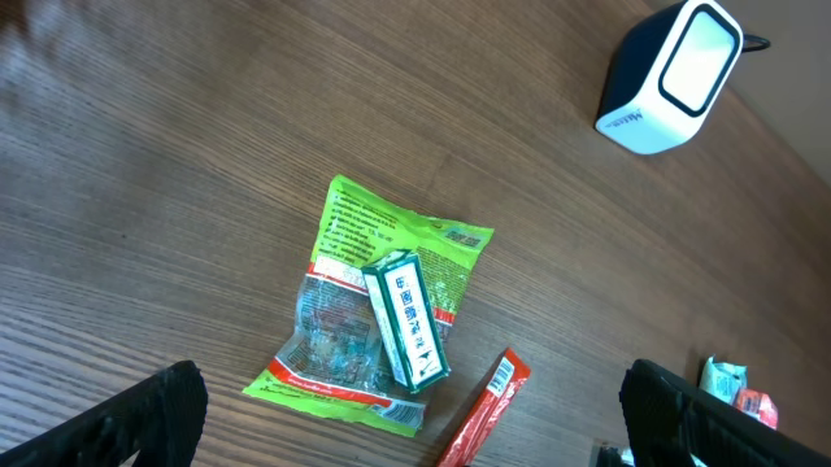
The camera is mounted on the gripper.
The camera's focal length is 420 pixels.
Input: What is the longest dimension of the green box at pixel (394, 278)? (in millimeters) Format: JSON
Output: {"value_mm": 97}
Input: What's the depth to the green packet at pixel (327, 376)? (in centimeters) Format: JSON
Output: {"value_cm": 28.2}
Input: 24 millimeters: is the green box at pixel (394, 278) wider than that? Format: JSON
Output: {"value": true}
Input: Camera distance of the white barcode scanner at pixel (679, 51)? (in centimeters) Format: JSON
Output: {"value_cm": 37.2}
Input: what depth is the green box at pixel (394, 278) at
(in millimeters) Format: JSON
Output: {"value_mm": 284}
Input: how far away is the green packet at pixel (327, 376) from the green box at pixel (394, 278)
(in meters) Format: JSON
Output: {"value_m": 0.079}
